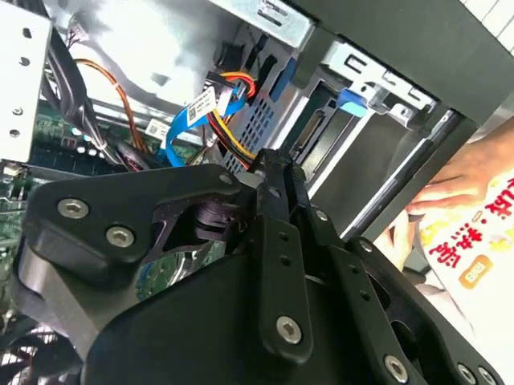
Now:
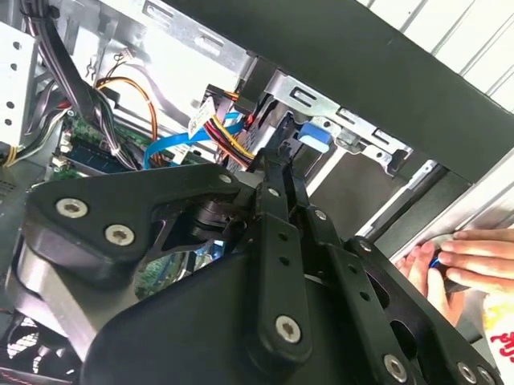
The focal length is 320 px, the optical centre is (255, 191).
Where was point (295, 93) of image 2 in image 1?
[349, 61]
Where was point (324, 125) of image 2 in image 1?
[361, 90]
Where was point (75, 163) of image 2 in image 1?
[36, 168]
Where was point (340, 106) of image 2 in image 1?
[386, 69]
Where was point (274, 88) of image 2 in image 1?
[331, 58]
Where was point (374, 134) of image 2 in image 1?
[409, 92]
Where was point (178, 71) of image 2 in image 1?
[143, 46]
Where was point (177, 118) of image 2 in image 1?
[146, 100]
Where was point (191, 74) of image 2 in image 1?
[158, 48]
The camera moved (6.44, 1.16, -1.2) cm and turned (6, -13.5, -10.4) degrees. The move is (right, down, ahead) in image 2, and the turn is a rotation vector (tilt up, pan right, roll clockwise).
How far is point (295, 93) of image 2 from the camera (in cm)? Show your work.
Same point in image 1: (349, 61)
Lens distortion: small
Without the rotation = (349, 61) rotated by (-6, 13.5, 10.4) degrees = (455, 114)
Shift in x = 455 - 295 = 160 px
Pixels from centre = 455 - 255 = 200 px
Depth = (focal length * move right - pixels from centre * move ahead) / shift = (320 * 6.44 - 200 * (-1.2)) / 160 = (2060.8 - (-240)) / 160 = 2300.8 / 160 = 14.4 cm
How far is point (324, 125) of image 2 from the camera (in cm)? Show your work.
Same point in image 1: (361, 90)
Lens distortion: small
Without the rotation = (361, 90) rotated by (-6, 13.5, 10.4) degrees = (465, 146)
Shift in x = 465 - 324 = 141 px
Pixels from centre = 465 - 255 = 210 px
Depth = (focal length * move right - pixels from centre * move ahead) / shift = (320 * 6.44 - 210 * (-1.2)) / 141 = (2060.8 - (-252)) / 141 = 2312.8 / 141 = 16.4 cm
